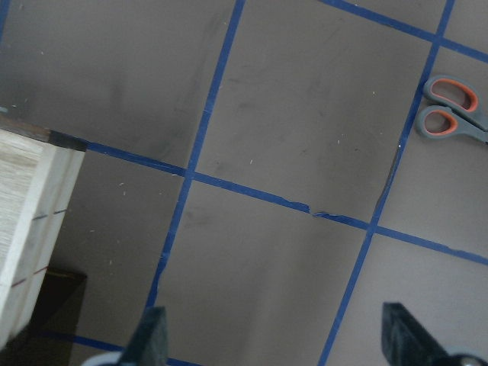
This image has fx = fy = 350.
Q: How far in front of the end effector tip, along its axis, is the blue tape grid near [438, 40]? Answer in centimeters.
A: 28.5 centimeters
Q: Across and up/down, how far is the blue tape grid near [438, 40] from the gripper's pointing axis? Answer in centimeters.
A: 21.5 centimeters to the right, 20.2 centimeters up
